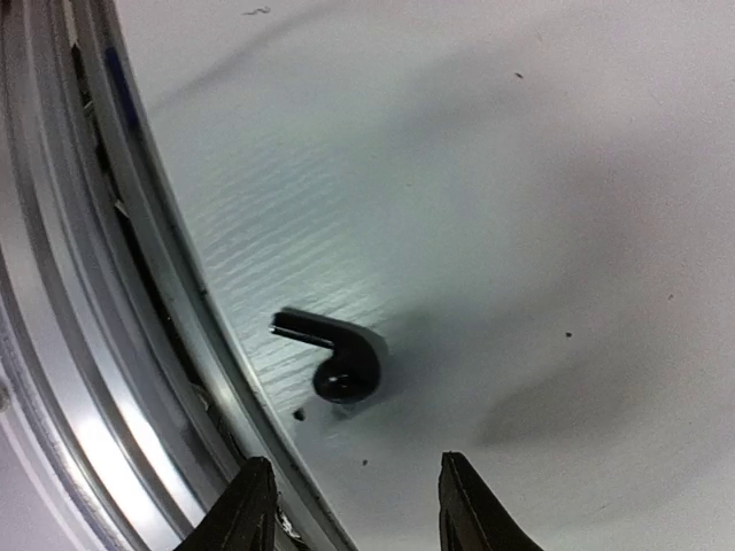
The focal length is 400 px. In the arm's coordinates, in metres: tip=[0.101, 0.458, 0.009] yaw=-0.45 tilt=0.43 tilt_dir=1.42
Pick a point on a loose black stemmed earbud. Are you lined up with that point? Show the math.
Loose black stemmed earbud: at (340, 356)
Where the gripper would land: (362, 456)
Offset right in the image ≈ -0.005 m
Offset up in the image ≈ 0.031 m
Image right, in the arm's axes = (cos(yaw), sin(yaw)) = (cos(-0.45), sin(-0.45)) = (0.900, -0.435)
Image up, in the arm's axes = (-sin(yaw), cos(yaw)) = (0.435, 0.900)
Move = offset right × image right + offset up × image up = -0.005 × (0.900, -0.435) + 0.031 × (0.435, 0.900) = (0.009, 0.030) m
New position = tip + move = (0.101, 0.458) + (0.009, 0.030) = (0.110, 0.488) m
Distance to move = √(0.009² + 0.030²) = 0.031 m
Lined up (within 0.02 m)? 0.031 ≥ 0.02, so no
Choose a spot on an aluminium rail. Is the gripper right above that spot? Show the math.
Aluminium rail: at (132, 346)
Where the gripper would land: (362, 456)
Offset right in the image ≈ -0.071 m
Offset up in the image ≈ 0.030 m
Image right, in the arm's axes = (cos(yaw), sin(yaw)) = (cos(-0.45), sin(-0.45)) = (0.900, -0.435)
Image up, in the arm's axes = (-sin(yaw), cos(yaw)) = (0.435, 0.900)
Move = offset right × image right + offset up × image up = -0.071 × (0.900, -0.435) + 0.030 × (0.435, 0.900) = (-0.051, 0.058) m
New position = tip + move = (0.101, 0.458) + (-0.051, 0.058) = (0.050, 0.516) m
Distance to move = √((-0.051)² + 0.058²) = 0.077 m
Lined up (within 0.02 m)? 0.077 ≥ 0.02, so no
